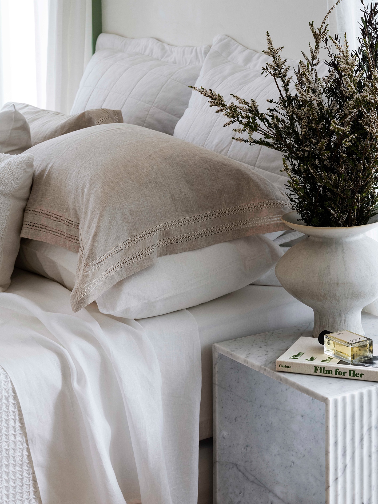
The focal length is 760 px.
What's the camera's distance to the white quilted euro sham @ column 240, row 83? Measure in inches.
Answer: 82.4
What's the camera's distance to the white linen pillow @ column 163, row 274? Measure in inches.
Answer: 64.5
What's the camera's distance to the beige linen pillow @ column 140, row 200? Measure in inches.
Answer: 63.5
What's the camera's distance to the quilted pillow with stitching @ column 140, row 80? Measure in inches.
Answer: 103.6
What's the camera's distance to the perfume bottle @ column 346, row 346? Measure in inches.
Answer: 57.8
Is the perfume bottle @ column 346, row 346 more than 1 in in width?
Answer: Yep.
